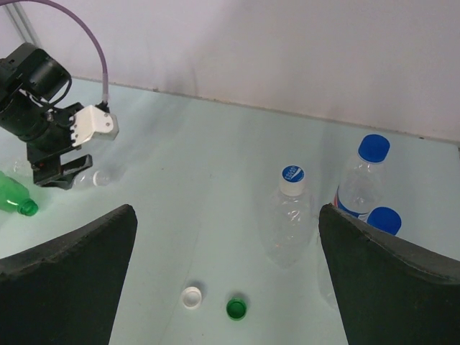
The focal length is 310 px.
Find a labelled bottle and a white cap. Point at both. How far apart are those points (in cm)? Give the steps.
Labelled bottle: pixel (359, 195), depth ≈ 37.7 cm
White cap: pixel (293, 174), depth ≈ 34.6 cm
Offset in the image plane ≈ 9.1 cm
Depth offset = 37.7 - 34.6 = 3.1 cm
Distance = sqrt(offset in the image plane^2 + depth offset^2) = sqrt(9.1^2 + 3.1^2) = 9.6 cm
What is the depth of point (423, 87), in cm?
61.0
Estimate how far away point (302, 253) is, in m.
0.504
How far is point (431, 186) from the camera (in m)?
0.583
